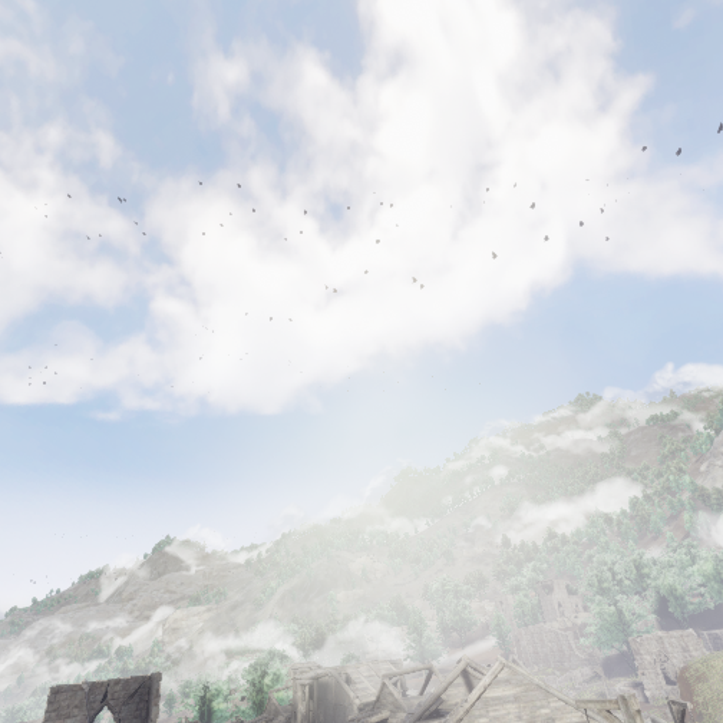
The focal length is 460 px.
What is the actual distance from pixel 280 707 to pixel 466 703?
48.2 m

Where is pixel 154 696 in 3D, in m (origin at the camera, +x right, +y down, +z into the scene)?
(-12.99, 21.41, 28.97)

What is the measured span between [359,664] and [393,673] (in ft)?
45.0

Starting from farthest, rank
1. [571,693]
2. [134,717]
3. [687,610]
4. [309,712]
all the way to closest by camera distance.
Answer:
[687,610], [571,693], [309,712], [134,717]

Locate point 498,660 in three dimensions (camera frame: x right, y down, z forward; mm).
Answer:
(6900, 15001, 22014)

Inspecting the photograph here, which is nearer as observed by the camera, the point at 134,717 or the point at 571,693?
the point at 134,717

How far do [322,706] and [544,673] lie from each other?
3941cm

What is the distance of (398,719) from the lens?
37.4 m

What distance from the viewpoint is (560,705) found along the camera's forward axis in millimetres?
20962

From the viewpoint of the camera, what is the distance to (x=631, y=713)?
9.57 meters

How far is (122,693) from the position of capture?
103ft

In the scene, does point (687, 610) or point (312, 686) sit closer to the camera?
point (312, 686)

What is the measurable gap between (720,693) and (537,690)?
623 inches

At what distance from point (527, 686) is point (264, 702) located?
64.8 metres

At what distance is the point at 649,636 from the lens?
44.6m

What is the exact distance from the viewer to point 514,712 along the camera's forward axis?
20885mm

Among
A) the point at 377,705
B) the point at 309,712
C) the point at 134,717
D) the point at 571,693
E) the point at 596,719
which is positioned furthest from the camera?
the point at 571,693

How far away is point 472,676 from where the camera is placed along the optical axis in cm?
3307

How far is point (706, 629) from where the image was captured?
68.1m

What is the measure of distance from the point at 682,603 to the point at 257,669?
65270mm

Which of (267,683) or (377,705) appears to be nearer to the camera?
(377,705)

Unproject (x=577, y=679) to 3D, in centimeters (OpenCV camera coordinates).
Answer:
(3106, 4572, 6260)

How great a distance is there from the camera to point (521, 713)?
68.4ft
